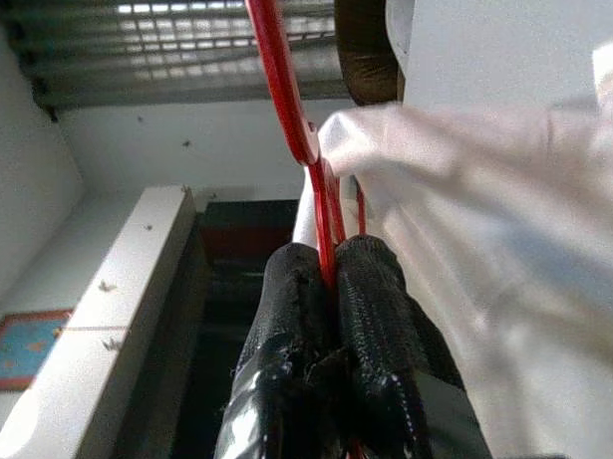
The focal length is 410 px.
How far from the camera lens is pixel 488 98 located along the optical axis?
0.333 metres

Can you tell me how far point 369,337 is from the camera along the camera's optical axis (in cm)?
6.2

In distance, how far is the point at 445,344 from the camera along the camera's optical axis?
66 mm

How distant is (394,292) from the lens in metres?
0.069

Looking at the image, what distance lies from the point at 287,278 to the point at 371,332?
0.77 inches

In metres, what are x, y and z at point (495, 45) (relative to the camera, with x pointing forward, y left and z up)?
(0.327, -0.156, 0.152)

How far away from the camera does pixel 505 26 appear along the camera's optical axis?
0.311 metres

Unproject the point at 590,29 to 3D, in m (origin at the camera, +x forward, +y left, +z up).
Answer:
(0.216, -0.155, 0.109)

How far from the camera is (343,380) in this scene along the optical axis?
0.062 metres

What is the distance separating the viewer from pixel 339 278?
0.077m

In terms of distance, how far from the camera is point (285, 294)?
7.1 centimetres

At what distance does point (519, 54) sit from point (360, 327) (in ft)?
0.989

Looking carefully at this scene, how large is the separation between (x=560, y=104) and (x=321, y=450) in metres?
0.248

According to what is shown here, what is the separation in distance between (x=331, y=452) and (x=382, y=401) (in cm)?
1.2

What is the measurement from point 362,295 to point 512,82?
291 mm

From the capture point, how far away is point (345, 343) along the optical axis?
0.066 m

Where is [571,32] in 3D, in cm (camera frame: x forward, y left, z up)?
(23.2, -15.5, 11.5)
